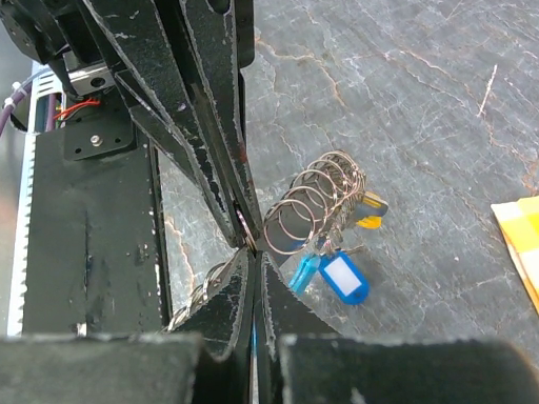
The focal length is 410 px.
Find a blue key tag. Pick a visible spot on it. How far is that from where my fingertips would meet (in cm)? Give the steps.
Where the fingertips would meet: pixel (256, 262), depth ≈ 14.9 cm
Blue key tag: pixel (339, 271), depth ≈ 28.8 cm
Forward = object depth - fingertip depth = 28.8 - 14.9 = 13.9 cm
Right of the fingertips ≈ 5.7 cm
Down from the fingertips ≈ 2.6 cm
Straight-line distance = √(forward² + right² + down²) = √(13.9² + 5.7² + 2.6²) = 15.2 cm
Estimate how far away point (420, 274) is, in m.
0.303
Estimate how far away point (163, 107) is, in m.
0.127
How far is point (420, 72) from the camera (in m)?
0.394
